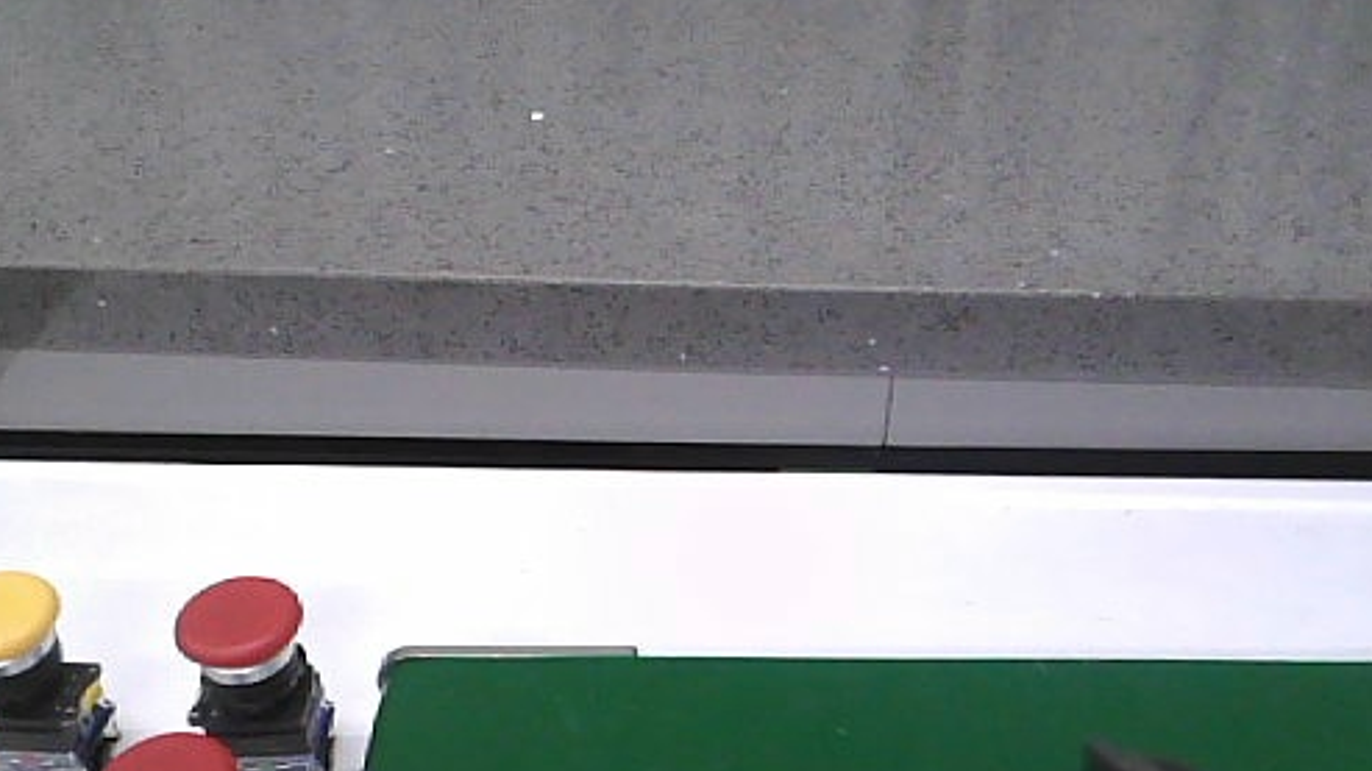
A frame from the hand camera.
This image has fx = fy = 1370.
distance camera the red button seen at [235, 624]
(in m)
About 0.425m

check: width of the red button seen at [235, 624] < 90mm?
Yes

